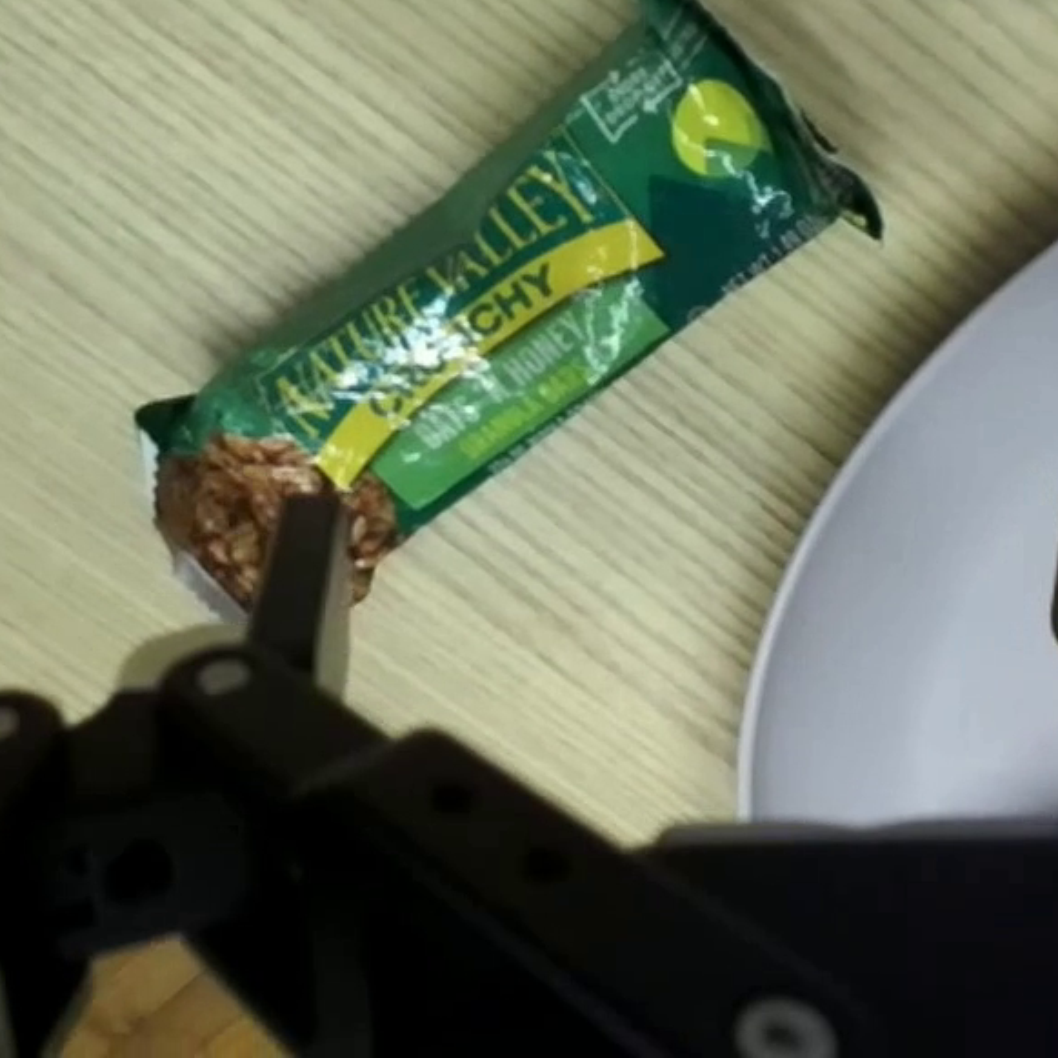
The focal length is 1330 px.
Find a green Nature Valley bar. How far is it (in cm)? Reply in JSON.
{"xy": [495, 293], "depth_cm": 20.8}
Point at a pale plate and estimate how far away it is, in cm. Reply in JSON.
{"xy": [913, 479], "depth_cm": 22.6}
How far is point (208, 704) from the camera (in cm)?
11.2
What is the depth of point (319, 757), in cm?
10.2
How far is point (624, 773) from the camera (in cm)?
26.4
